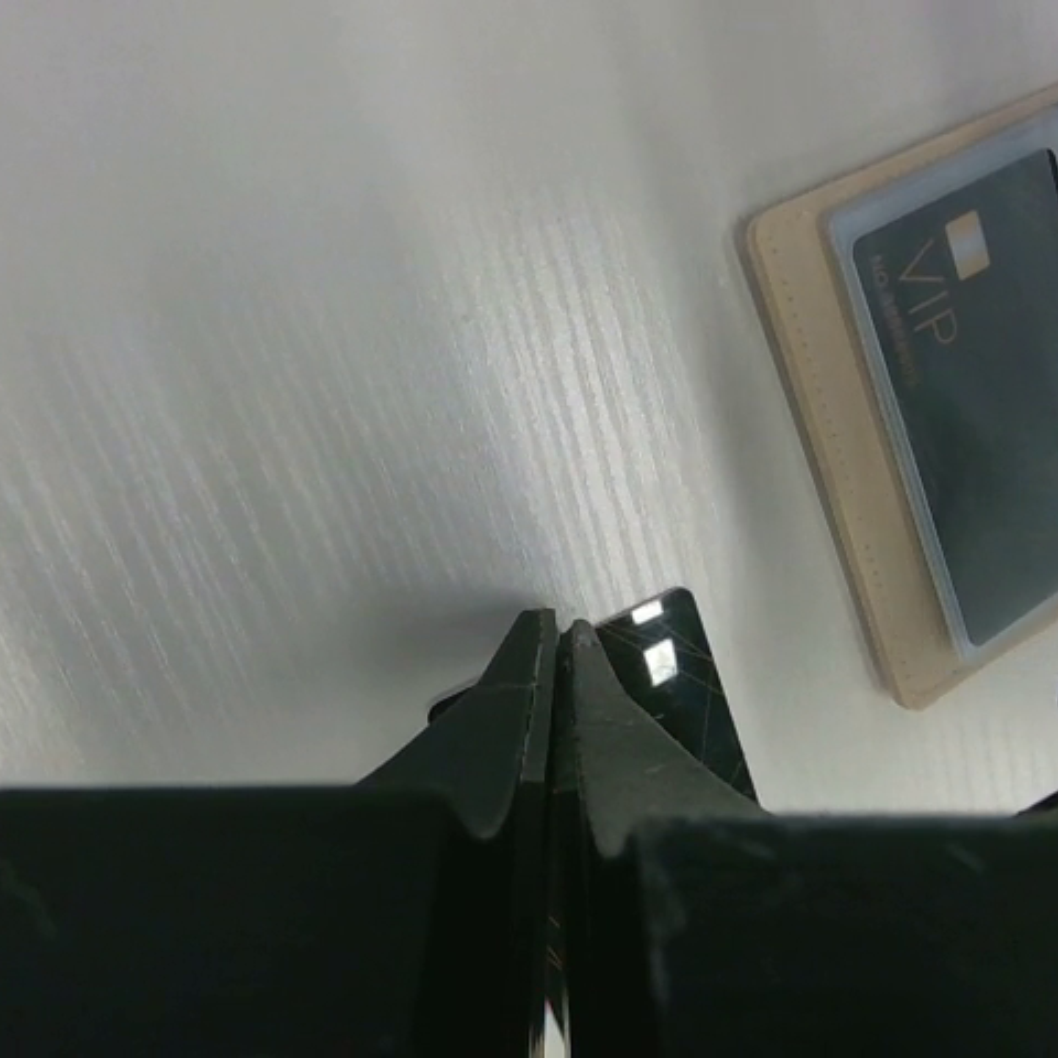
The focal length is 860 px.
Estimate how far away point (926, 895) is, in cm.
3.1
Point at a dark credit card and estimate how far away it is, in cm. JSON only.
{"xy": [973, 281], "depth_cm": 16.3}
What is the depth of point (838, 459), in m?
0.162
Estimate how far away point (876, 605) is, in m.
0.170
